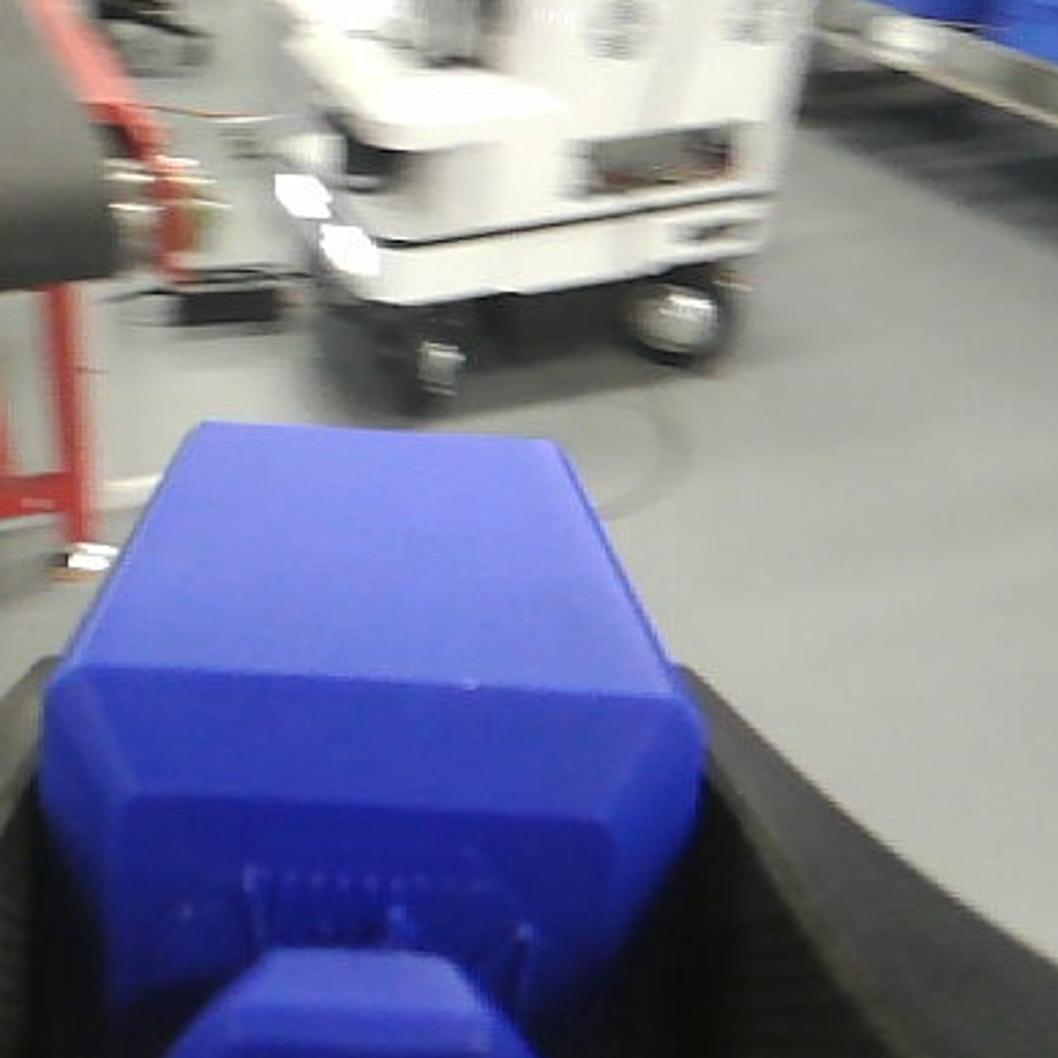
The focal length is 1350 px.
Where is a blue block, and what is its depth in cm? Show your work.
Location: (344, 1037)
Edges: (186, 1034), (516, 1034)
Span in the image = 516 − 186 = 330 px
Actual span ≈ 1.9 cm
Depth = focal length × actual span ÷ span in the image = 1350 × 1.9 ÷ 330 = 7.8 cm
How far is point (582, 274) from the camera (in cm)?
214.6
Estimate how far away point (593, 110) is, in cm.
200.8
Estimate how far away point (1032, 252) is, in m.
2.805
